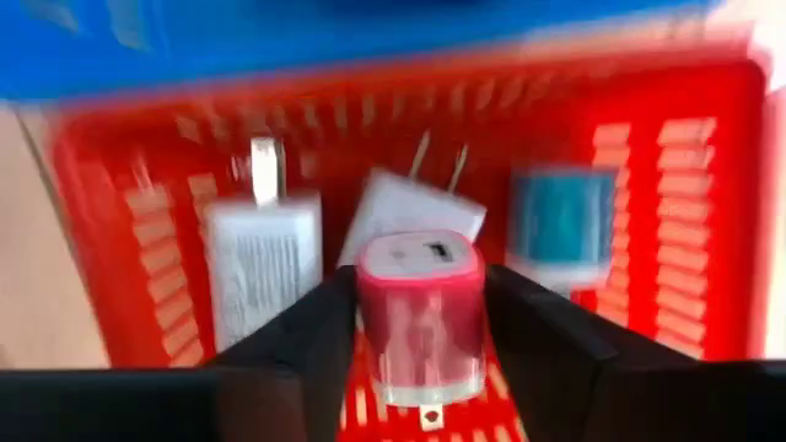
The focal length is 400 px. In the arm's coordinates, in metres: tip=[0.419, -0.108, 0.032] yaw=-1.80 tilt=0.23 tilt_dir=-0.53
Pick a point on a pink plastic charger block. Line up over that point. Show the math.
Pink plastic charger block: pixel (418, 308)
Spot straight below the gripper: (429, 286)
Error right in the picture ~ -0.005 m
Error up in the picture ~ 0.001 m
Picture right, in the arm's axes = (cos(yaw), sin(yaw)) = (cos(-1.80), sin(-1.80)) = (-0.227, -0.974)
Picture up, in the arm's axes = (-sin(yaw), cos(yaw)) = (0.974, -0.227)
Move = error right * picture right + error up * picture up = -0.005 * (-0.227, -0.974) + 0.001 * (0.974, -0.227) = (0.002, 0.005) m
New position = tip + move = (0.419, -0.108) + (0.002, 0.005) = (0.421, -0.103) m
Distance to move = sqrt(0.002**2 + 0.005**2) = 0.005 m
Already lined up (within 0.02 m)? 0.005 < 0.02, so yes
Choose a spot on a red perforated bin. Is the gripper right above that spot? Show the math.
Red perforated bin: pixel (706, 184)
Spot straight below the gripper: (429, 286)
Error right in the picture ~ 0.073 m
Error up in the picture ~ 0.027 m
Picture right, in the arm's axes = (cos(yaw), sin(yaw)) = (cos(-1.80), sin(-1.80)) = (-0.227, -0.974)
Picture up, in the arm's axes = (-sin(yaw), cos(yaw)) = (0.974, -0.227)
Move = error right * picture right + error up * picture up = 0.073 * (-0.227, -0.974) + 0.027 * (0.974, -0.227) = (0.010, -0.077) m
New position = tip + move = (0.419, -0.108) + (0.010, -0.077) = (0.429, -0.185) m
Distance to move = sqrt(0.010**2 + (-0.077)**2) = 0.078 m
Lined up (within 0.02 m)? 0.078 >= 0.02, so no
